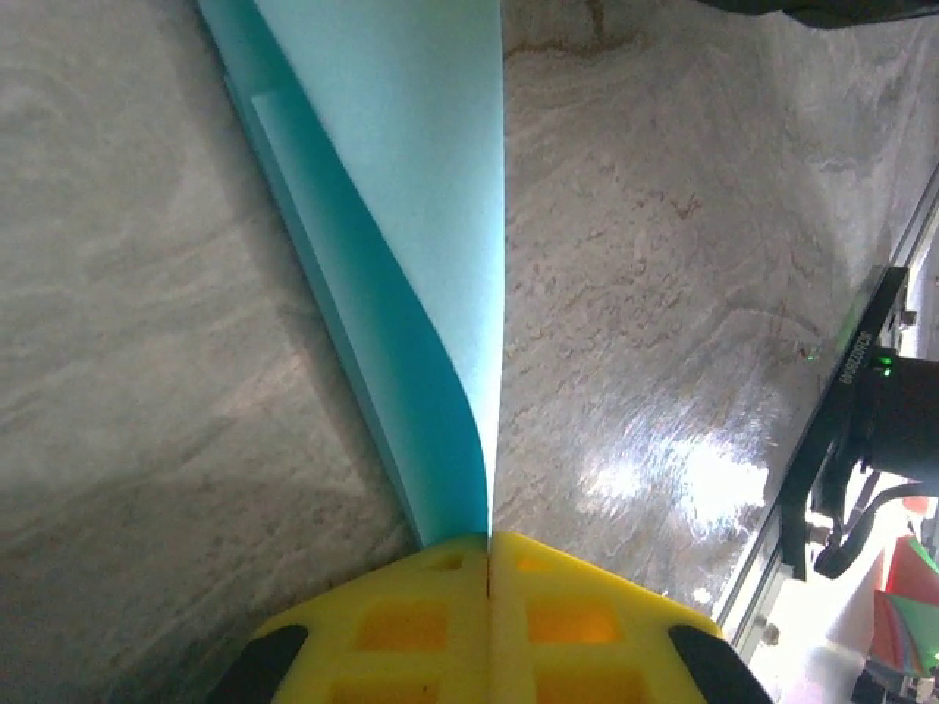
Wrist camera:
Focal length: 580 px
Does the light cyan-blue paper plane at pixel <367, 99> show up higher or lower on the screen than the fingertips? higher
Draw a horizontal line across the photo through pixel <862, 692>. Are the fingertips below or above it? above
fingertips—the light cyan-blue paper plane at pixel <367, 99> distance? 2.8in
